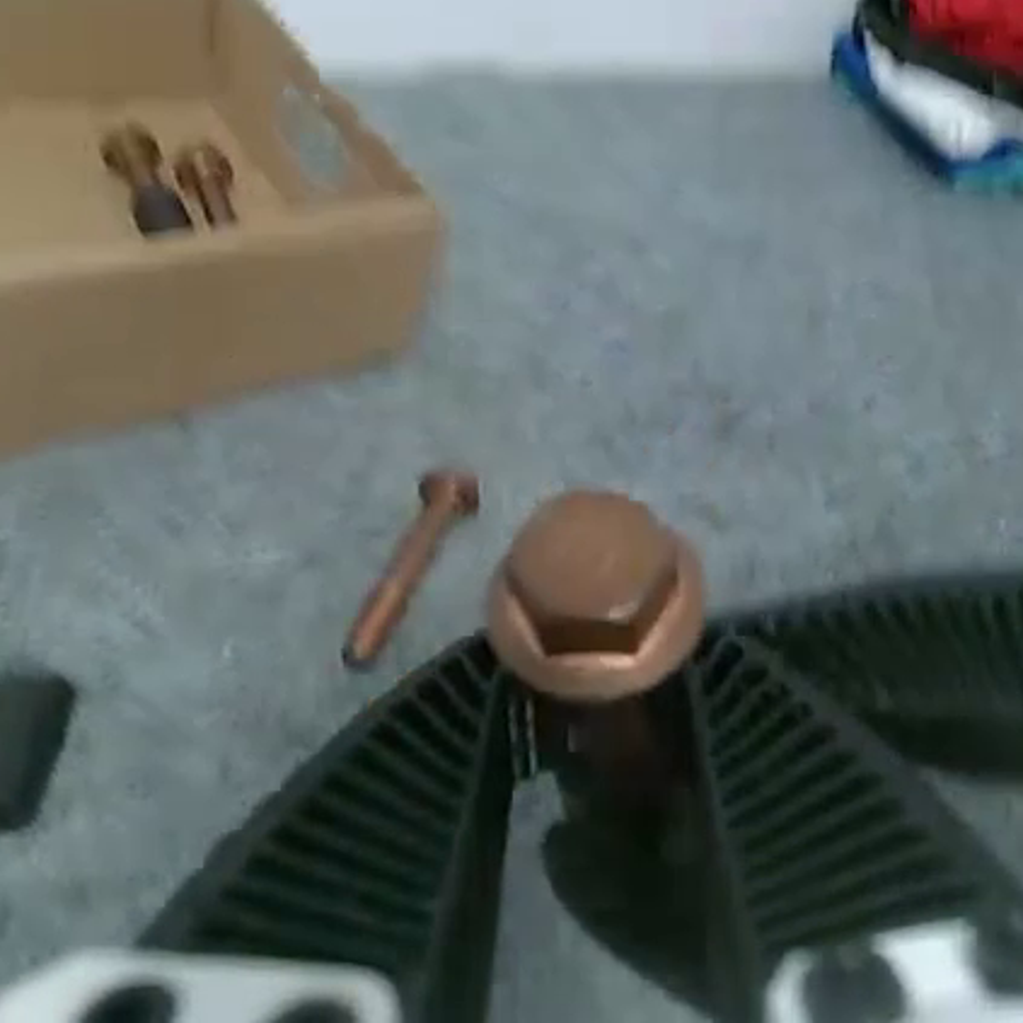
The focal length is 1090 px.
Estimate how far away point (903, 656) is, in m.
0.143
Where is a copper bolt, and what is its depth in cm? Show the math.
Pixel: (598, 584)
Edges: (510, 547), (688, 660)
Size in the image = sqrt((688 - 510)^2 + (660 - 547)^2) = 211 px
Real size ≈ 2.2 cm
Distance = focal length * real size / size in the image = 1090 * 2.2 / 211 = 11.4 cm
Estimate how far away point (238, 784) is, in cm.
27.3
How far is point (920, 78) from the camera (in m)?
0.644
